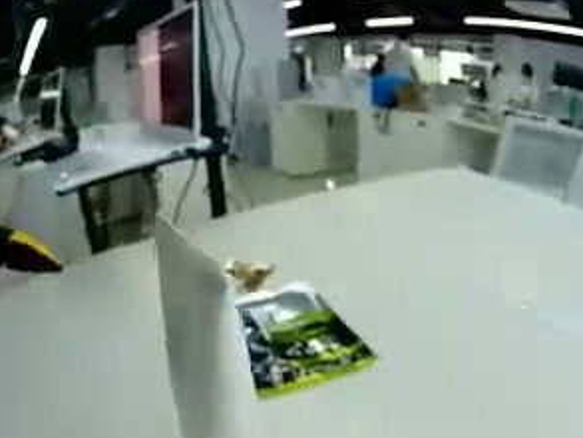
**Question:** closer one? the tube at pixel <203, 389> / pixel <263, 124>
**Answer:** The tube at pixel <203, 389>.

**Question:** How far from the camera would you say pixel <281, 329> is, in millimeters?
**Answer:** Approx. 392 mm.

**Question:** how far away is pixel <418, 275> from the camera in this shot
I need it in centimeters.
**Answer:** Approx. 50.0 cm.

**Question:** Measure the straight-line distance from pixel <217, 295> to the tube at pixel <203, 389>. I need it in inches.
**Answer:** Approx. 1.5 in.

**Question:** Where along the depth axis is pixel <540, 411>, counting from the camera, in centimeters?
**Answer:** Approx. 27.6 cm.

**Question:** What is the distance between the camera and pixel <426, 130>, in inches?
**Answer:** Approx. 104.3 in.

